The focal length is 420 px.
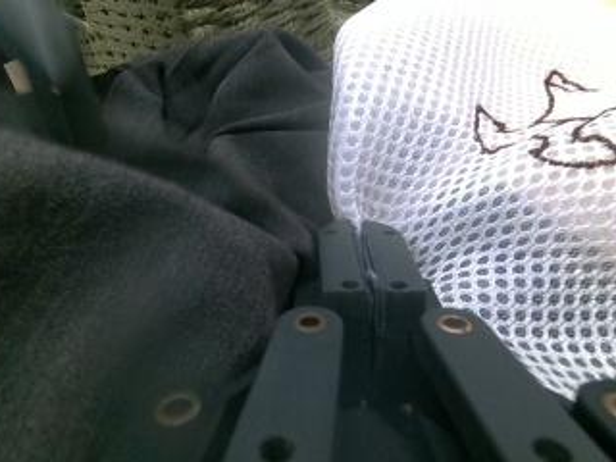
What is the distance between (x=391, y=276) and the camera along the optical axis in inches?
3.25

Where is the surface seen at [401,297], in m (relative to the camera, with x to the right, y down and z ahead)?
(0.018, 0.013, 0.079)

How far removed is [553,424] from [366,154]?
0.083 m

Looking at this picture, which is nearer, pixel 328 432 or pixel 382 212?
pixel 328 432

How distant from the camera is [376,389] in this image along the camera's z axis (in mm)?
85

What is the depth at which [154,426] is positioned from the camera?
51 millimetres

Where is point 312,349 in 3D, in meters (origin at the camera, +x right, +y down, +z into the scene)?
(0.001, 0.018, 0.063)

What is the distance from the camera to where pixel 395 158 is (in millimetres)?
119

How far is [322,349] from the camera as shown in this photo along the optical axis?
6.4cm

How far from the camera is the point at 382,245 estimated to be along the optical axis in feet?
0.303

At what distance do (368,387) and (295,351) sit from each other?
0.030m

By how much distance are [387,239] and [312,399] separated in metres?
0.048

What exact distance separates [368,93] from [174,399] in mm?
97

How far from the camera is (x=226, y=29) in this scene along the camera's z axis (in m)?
0.206

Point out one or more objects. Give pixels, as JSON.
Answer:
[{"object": "garment", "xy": [104, 268]}, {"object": "mesh bag", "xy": [536, 222]}]

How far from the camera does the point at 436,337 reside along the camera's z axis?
6.9 cm

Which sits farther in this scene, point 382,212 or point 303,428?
point 382,212
